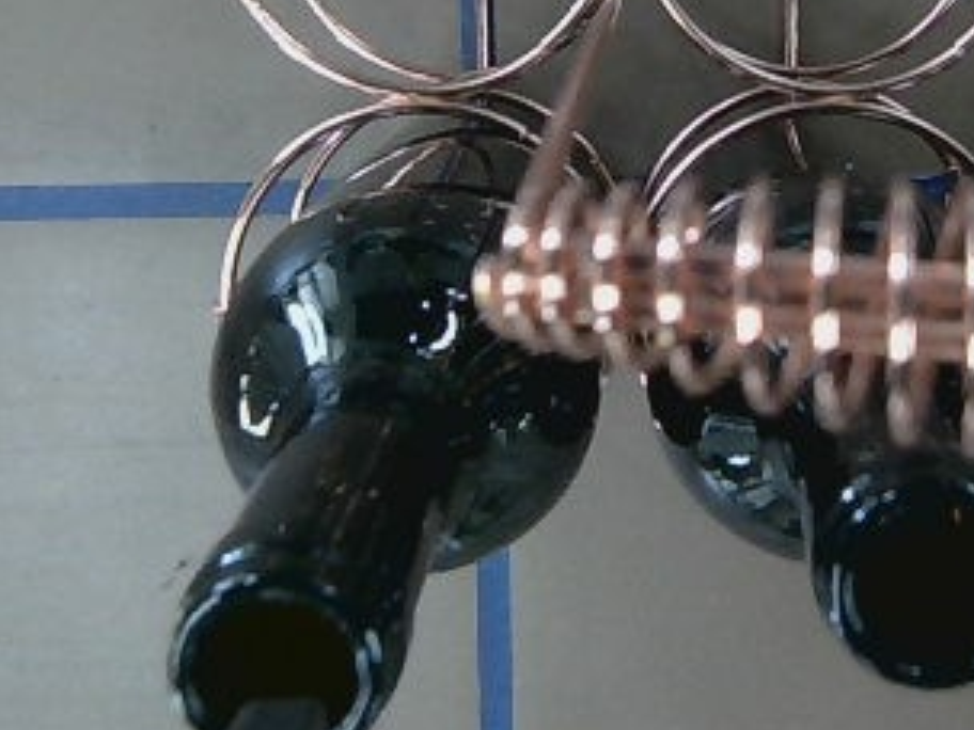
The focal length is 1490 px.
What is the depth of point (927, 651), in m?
0.179
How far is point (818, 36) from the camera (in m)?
0.422
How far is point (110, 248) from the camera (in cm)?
43.1
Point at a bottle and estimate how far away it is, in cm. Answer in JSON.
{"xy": [408, 494], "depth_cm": 20.6}
